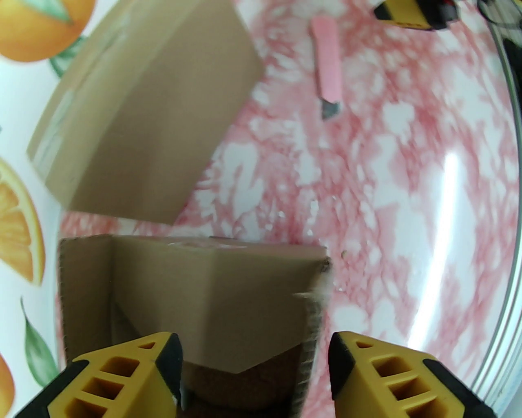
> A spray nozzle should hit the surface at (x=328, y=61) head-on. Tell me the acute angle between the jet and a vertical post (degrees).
0
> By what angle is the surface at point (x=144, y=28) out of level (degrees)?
4
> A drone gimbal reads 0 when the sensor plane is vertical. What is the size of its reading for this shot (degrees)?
75
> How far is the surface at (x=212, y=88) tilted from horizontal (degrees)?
90
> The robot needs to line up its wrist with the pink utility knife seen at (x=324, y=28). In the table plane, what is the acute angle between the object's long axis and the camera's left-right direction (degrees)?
87
